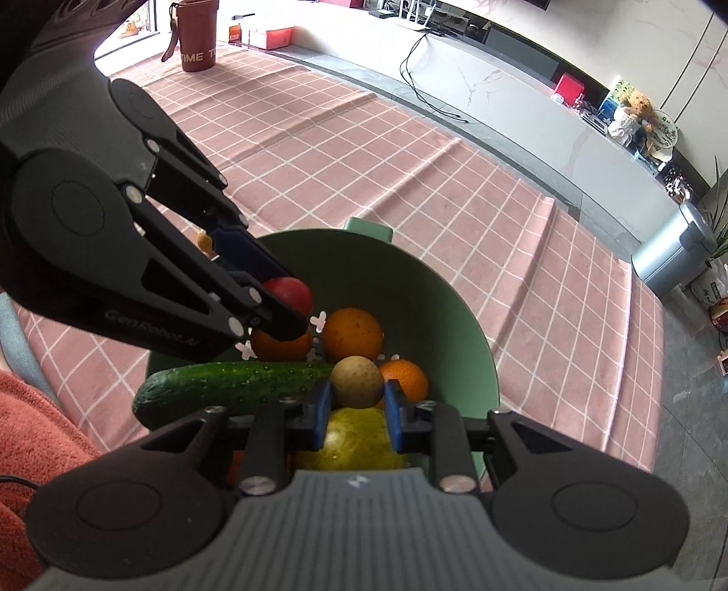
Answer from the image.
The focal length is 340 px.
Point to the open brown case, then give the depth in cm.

not found

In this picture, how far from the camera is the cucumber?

about 15.0cm

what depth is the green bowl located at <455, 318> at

about 21.1cm

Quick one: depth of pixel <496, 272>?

about 33.6cm

